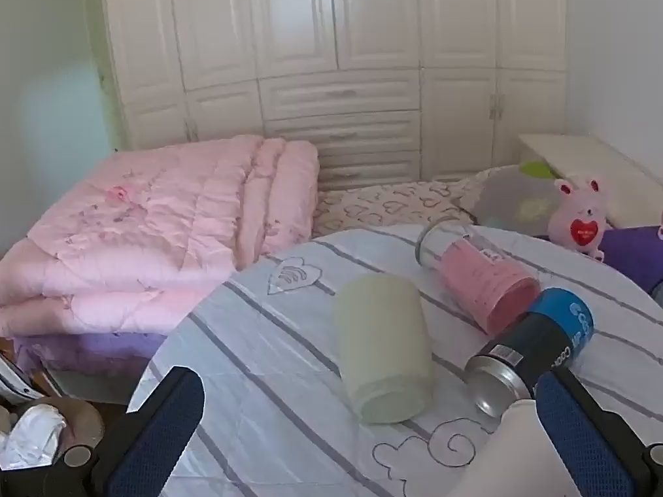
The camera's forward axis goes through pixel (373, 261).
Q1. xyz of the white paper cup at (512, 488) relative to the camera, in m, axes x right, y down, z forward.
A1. (0.080, 0.129, 0.184)

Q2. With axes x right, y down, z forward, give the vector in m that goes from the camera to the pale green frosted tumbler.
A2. (0.008, 0.046, 0.303)

